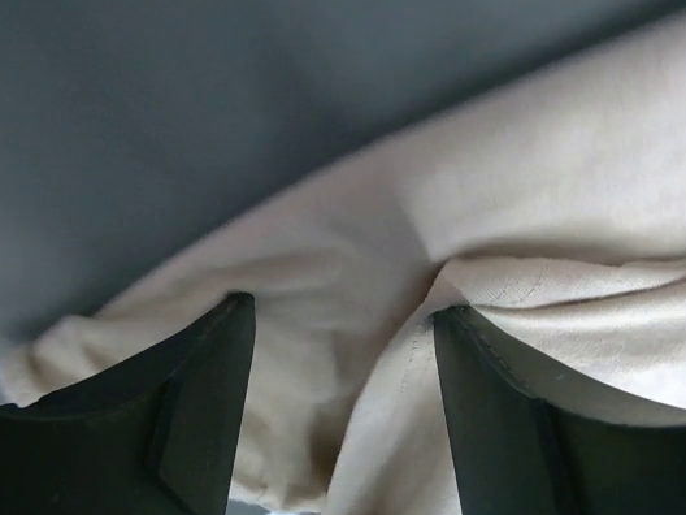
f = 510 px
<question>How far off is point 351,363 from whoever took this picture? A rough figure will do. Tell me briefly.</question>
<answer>Depth: 159 millimeters.</answer>
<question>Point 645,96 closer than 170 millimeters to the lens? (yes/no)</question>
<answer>Yes.</answer>
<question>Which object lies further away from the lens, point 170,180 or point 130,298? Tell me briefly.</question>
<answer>Point 130,298 sits farther back.</answer>
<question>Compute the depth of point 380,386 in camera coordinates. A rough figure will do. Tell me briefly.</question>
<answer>Somewhere near 162 millimeters.</answer>
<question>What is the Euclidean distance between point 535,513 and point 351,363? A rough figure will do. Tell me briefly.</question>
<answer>It's about 91 millimeters.</answer>
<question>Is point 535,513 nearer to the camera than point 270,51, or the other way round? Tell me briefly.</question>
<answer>It's point 535,513.</answer>
